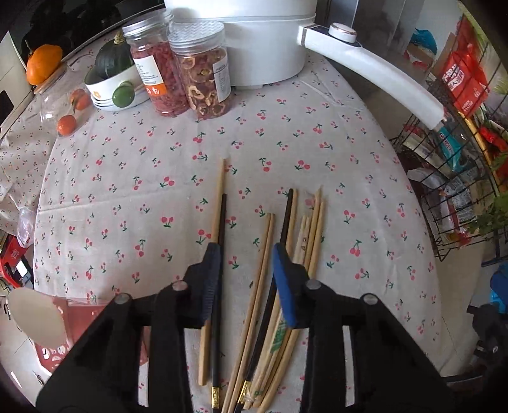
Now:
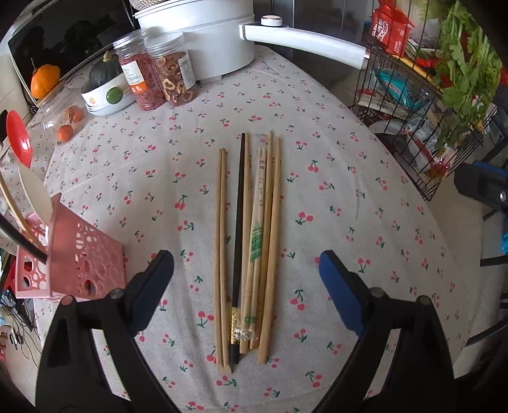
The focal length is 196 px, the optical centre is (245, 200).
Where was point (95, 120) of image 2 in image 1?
[101, 114]
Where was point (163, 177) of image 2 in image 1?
[183, 233]
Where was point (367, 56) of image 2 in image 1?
[444, 120]
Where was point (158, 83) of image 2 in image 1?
[182, 86]
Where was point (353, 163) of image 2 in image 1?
[393, 246]
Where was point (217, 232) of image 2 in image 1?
[245, 316]
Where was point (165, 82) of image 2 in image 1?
[192, 89]
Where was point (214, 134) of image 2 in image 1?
[250, 180]
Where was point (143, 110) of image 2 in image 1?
[159, 114]
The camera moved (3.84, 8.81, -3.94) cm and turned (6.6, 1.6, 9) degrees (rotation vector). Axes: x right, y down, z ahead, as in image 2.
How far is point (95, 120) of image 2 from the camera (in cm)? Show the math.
Match in image 1: (101, 114)
Lens distortion: too large to triangulate
Estimated depth ≈ 29.9 cm
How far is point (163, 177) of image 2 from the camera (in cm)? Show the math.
Match in image 1: (183, 233)
Lens distortion: too large to triangulate
Estimated depth ≈ 21.5 cm
